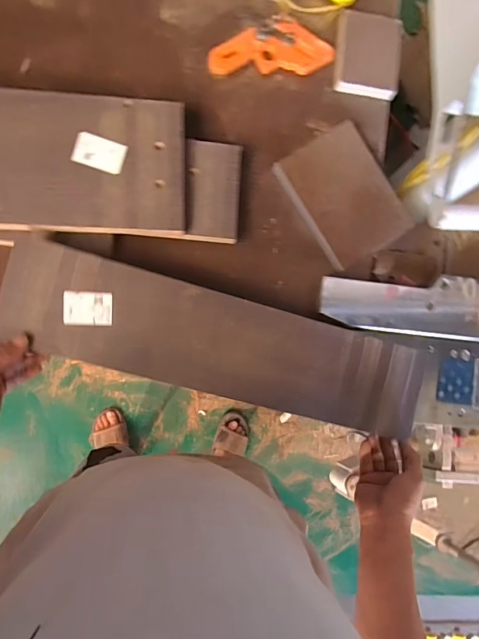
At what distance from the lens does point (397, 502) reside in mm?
504

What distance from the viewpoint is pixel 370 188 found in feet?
2.155

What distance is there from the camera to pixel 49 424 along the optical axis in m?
1.310

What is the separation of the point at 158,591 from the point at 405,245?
1082mm

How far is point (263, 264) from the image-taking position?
0.634 meters

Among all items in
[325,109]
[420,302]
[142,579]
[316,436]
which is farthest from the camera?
[316,436]

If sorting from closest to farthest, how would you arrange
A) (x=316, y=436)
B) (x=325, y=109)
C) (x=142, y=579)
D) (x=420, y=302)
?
(x=142, y=579) → (x=420, y=302) → (x=325, y=109) → (x=316, y=436)

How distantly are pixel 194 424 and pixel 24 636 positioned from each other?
1.214 m

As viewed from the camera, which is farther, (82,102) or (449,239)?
(449,239)

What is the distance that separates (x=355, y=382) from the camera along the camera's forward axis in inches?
22.93

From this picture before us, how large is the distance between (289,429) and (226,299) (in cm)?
98.0

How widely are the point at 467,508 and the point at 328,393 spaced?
1.354m

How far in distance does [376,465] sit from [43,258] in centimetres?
54.9

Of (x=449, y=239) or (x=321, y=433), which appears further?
(x=321, y=433)

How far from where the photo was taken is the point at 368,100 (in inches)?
27.61

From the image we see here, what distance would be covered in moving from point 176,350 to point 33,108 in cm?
36.9

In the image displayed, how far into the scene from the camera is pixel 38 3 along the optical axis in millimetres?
650

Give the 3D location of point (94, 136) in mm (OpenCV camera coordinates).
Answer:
(-194, -236, 573)

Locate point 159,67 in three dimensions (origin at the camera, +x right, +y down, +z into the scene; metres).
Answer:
(-0.121, -0.366, 0.661)

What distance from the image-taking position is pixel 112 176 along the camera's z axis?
56.7cm

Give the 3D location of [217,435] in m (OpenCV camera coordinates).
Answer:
(-0.079, 0.419, 1.373)

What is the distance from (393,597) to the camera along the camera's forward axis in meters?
0.435

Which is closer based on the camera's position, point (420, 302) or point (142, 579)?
point (142, 579)
